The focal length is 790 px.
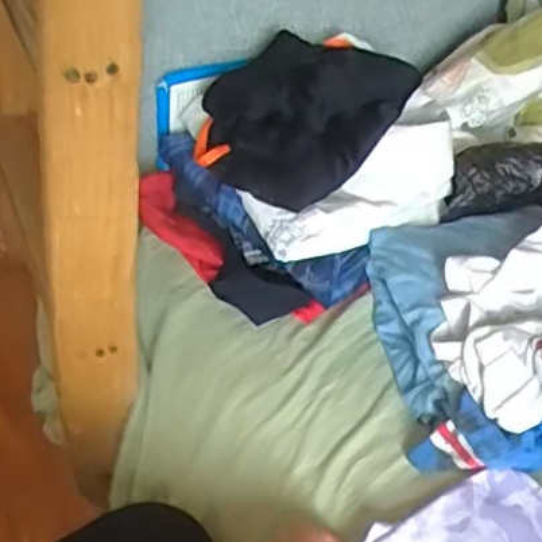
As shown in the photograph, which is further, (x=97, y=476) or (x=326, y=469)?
(x=97, y=476)

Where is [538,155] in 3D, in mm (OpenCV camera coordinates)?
(278, -119, 793)

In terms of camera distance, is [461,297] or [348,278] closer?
[461,297]

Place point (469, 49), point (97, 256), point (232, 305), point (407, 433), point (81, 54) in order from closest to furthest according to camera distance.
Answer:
point (81, 54) → point (97, 256) → point (407, 433) → point (232, 305) → point (469, 49)

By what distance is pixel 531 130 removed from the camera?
936mm

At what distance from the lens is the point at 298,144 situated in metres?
0.744

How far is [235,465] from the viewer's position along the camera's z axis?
66.7 centimetres

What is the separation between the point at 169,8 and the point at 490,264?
0.420 metres

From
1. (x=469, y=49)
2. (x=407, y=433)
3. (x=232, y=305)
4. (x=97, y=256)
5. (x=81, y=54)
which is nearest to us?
(x=81, y=54)

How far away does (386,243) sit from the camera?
763 millimetres

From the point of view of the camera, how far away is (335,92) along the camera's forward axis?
2.608ft

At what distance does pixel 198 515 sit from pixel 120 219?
10.18 inches

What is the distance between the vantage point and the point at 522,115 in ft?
3.016

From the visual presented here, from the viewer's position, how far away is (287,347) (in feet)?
2.435

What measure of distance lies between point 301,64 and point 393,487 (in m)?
0.431

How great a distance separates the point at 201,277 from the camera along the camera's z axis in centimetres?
79.2

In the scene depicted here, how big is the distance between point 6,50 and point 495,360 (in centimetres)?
60.3

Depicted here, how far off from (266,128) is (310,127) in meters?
0.046

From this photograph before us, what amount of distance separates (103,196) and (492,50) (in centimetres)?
51.1

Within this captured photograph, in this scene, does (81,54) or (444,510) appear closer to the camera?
(81,54)

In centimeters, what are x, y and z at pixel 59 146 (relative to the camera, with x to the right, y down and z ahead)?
(-14.0, -8.3, 53.1)

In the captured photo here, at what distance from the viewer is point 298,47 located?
2.704 ft

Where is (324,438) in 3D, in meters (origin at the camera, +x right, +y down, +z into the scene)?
(0.046, 0.142, 0.676)
